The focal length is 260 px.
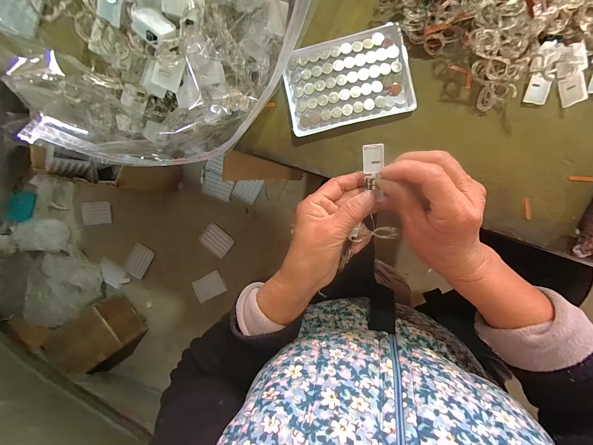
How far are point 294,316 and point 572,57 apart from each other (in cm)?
38.0

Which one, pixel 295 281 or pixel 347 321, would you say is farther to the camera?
pixel 347 321

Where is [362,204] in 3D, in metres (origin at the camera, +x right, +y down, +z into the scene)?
(0.063, -0.017, 0.248)

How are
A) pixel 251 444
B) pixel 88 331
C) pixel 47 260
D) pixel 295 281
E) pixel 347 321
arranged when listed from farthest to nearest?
pixel 47 260 > pixel 88 331 > pixel 347 321 > pixel 295 281 > pixel 251 444

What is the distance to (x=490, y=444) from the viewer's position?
7.18 inches

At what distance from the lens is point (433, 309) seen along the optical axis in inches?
19.27

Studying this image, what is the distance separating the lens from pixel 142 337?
1.18m

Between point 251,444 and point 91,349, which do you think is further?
point 91,349

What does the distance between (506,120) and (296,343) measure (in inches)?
12.63

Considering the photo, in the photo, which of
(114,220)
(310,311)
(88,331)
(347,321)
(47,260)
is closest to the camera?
(347,321)

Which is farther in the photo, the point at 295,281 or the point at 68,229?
the point at 68,229

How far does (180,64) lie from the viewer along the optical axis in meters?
0.20

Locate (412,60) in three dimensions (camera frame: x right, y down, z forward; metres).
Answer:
(0.123, -0.171, 0.272)

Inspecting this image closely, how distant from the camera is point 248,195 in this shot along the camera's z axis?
3.434ft

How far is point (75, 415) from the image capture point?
2.505 feet

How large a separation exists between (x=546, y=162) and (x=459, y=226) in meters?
0.16

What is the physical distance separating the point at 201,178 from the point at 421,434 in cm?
106.2

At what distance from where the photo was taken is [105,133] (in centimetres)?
26.1

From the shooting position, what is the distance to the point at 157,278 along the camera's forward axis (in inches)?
45.30

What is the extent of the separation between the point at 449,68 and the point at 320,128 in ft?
0.49

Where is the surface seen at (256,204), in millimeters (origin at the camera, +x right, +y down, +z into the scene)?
(-163, -74, 1051)

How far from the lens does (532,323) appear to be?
9.06 inches

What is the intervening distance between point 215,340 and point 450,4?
0.42 metres
